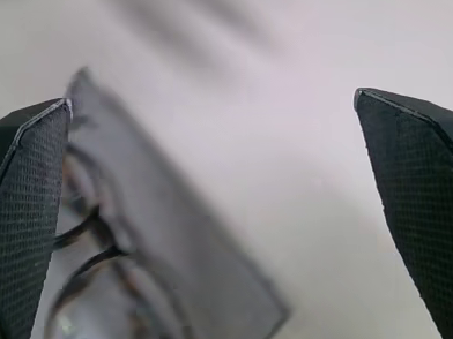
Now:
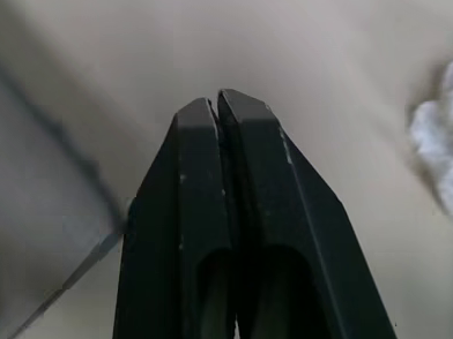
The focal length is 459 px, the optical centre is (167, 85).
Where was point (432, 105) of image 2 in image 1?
out of view
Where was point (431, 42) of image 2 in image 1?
out of view
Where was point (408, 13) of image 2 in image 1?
out of view
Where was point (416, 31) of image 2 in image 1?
out of view
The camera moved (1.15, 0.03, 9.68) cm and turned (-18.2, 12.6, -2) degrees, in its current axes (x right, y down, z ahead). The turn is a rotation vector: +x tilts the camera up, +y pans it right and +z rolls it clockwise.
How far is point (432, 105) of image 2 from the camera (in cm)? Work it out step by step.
Same point in image 1: out of view, so can't triangulate
Estimated depth ≈ 16.3 cm
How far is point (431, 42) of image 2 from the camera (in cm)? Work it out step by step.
Same point in image 1: out of view, so can't triangulate
Estimated depth ≈ 19.4 cm
